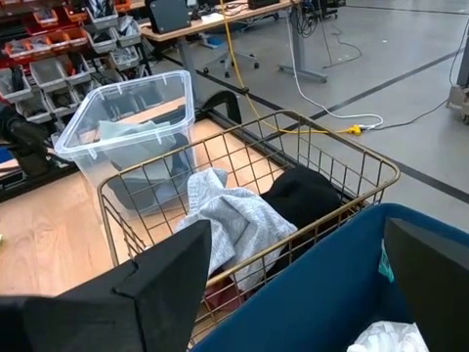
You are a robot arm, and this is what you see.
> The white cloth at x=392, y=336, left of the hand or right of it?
Looks like right.
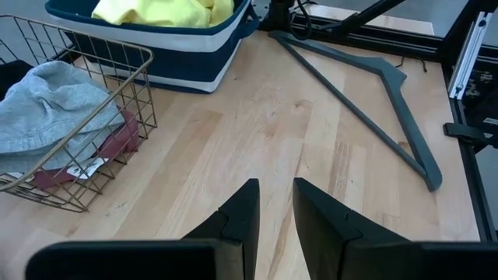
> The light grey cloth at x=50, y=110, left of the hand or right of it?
Looks like left.
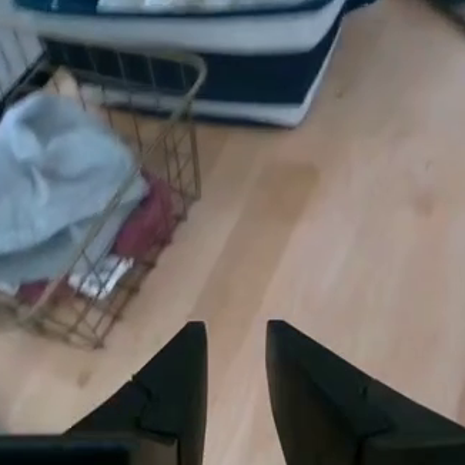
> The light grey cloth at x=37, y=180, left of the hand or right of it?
Looks like left.
